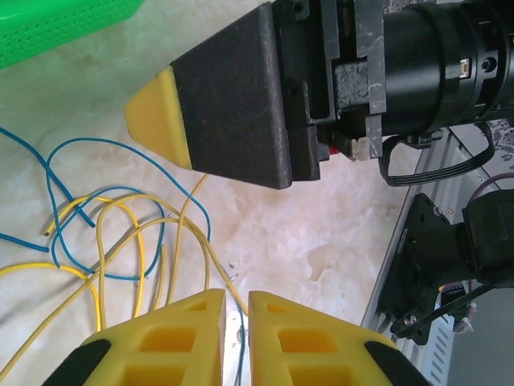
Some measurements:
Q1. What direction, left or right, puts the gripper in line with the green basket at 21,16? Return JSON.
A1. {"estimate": "left"}

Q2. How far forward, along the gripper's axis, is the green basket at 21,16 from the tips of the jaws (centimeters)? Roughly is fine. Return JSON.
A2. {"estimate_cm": 12}

